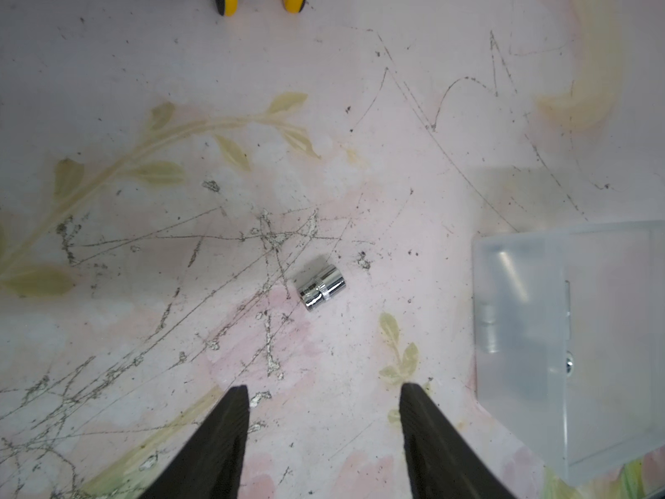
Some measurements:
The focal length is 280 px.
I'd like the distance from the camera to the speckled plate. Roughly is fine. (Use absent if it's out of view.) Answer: absent
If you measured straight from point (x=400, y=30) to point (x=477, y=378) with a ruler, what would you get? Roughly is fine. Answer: The actual distance between point (x=400, y=30) and point (x=477, y=378) is close to 263 mm.
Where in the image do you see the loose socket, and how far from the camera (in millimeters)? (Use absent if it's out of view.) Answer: (x=322, y=287), 175 mm
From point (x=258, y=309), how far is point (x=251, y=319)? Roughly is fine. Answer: In the real scene, point (x=258, y=309) and point (x=251, y=319) are separated by 8 mm, point to point.
